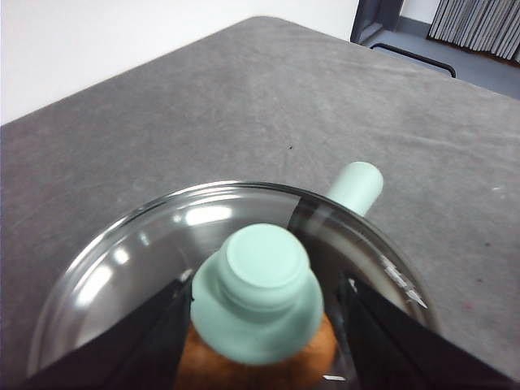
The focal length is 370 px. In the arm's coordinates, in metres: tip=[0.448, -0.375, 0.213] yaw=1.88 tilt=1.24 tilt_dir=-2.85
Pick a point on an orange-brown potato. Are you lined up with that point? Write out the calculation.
Orange-brown potato: at (325, 357)
Where the gripper would land if it went straight down: (269, 284)
Gap right in the picture ≈ 0.023 m
Gap up in the picture ≈ -0.005 m
Picture right, in the arm's axes = (cos(yaw), sin(yaw)) = (cos(1.88), sin(1.88)) = (-0.304, 0.953)
Picture up, in the arm's axes = (-sin(yaw), cos(yaw)) = (-0.953, -0.304)
Move = gap right · picture right + gap up · picture up = 0.023 · (-0.304, 0.953) + (-0.005) · (-0.953, -0.304) = (-0.002, 0.023) m
New position = tip + move = (0.448, -0.375) + (-0.002, 0.023) = (0.446, -0.352) m
Length of the move = √((-0.002)² + 0.023²) = 0.023 m
Lined up (within 0.02 m)? 0.023 ≥ 0.02, so no
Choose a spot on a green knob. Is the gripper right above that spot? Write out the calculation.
Green knob: at (256, 285)
Where the gripper would land if it went straight down: (269, 284)
Gap right in the picture ≈ -0.004 m
Gap up in the picture ≈ -0.004 m
Picture right, in the arm's axes = (cos(yaw), sin(yaw)) = (cos(1.88), sin(1.88)) = (-0.304, 0.953)
Picture up, in the arm's axes = (-sin(yaw), cos(yaw)) = (-0.953, -0.304)
Move = gap right · picture right + gap up · picture up = -0.004 · (-0.304, 0.953) + (-0.004) · (-0.953, -0.304) = (0.005, -0.003) m
New position = tip + move = (0.448, -0.375) + (0.005, -0.003) = (0.453, -0.378) m
Length of the move = √(0.005² + (-0.003)²) = 0.006 m
Lined up (within 0.02 m)? 0.006 < 0.02, so yes
